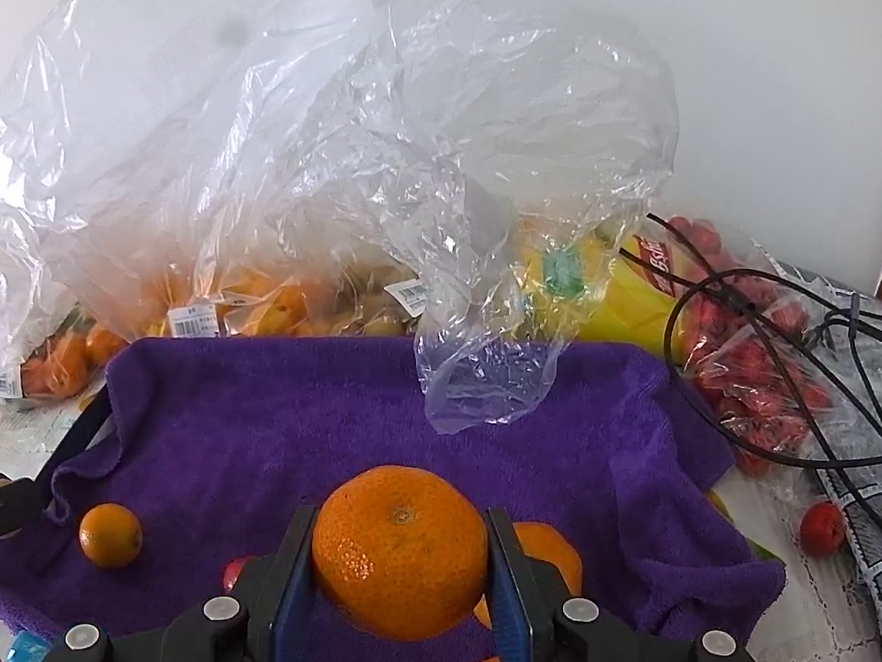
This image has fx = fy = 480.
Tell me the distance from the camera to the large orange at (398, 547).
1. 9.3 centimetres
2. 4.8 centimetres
1

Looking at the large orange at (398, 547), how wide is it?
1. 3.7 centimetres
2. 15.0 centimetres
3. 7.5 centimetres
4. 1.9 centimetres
1

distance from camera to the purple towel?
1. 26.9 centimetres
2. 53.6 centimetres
1

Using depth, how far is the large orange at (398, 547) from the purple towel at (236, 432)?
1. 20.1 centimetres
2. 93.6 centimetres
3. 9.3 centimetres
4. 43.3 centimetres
1

